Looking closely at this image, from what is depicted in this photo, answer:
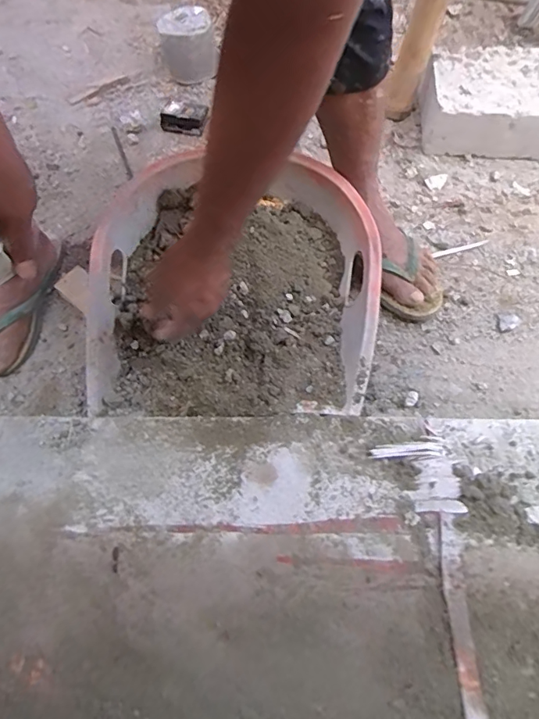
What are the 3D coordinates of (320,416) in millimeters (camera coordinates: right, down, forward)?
(67, 74, 601)

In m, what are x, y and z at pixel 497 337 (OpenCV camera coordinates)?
(0.351, -0.034, 0.706)

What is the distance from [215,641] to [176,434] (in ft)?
0.788

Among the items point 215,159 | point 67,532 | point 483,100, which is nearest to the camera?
point 215,159

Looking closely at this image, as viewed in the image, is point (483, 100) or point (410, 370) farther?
point (483, 100)

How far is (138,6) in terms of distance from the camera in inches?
45.71

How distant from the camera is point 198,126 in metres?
0.938

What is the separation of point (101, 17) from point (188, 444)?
45.56 inches

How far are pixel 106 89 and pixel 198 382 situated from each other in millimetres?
782

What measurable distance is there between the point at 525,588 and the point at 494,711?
0.391ft

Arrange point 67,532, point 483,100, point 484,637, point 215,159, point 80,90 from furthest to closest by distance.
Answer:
point 80,90 > point 483,100 > point 67,532 > point 484,637 > point 215,159

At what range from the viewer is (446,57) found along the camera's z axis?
34.81 inches

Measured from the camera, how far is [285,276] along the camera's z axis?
697 millimetres

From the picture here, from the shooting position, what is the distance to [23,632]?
49.6cm

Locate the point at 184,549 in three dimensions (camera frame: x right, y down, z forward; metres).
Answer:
(-0.098, 0.220, 0.529)

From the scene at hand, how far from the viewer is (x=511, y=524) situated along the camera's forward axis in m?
0.513

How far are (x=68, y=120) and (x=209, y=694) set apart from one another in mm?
1060

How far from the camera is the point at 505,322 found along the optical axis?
2.346 feet

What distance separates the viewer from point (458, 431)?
570 mm

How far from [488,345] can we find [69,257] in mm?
717

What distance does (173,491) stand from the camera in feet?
1.856

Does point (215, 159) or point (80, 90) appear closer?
point (215, 159)

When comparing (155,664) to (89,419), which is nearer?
(155,664)
